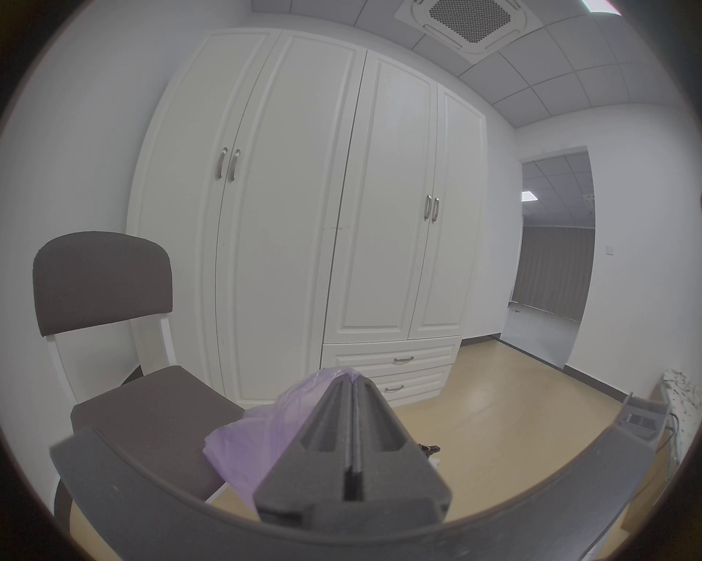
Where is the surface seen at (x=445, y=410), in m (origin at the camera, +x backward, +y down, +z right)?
(-0.918, 0.767, 0.561)

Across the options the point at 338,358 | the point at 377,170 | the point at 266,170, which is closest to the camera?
the point at 266,170

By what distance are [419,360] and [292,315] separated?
676mm

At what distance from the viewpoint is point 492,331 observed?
204.5 cm

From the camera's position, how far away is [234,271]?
1.877 feet

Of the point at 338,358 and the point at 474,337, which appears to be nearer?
the point at 338,358

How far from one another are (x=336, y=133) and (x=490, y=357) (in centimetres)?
227.8

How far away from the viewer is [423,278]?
810 mm

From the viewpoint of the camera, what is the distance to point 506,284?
198.5cm

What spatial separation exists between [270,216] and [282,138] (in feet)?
0.92

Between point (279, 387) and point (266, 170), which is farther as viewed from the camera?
point (279, 387)

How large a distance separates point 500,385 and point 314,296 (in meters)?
1.59

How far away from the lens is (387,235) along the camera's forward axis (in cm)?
71.7

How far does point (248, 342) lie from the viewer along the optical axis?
629 millimetres

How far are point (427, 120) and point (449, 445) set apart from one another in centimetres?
153.9

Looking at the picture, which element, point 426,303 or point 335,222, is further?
point 426,303

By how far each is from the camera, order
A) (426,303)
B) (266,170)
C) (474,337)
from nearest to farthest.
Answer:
1. (266,170)
2. (426,303)
3. (474,337)

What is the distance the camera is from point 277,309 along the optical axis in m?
0.64

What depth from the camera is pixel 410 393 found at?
945 millimetres

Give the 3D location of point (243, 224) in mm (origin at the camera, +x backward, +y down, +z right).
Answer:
(-553, -186, -351)

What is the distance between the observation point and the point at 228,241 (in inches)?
21.56

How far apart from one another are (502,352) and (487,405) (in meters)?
1.16

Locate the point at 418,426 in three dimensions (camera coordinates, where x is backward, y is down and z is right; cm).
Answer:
(-80.0, 75.5, 34.9)
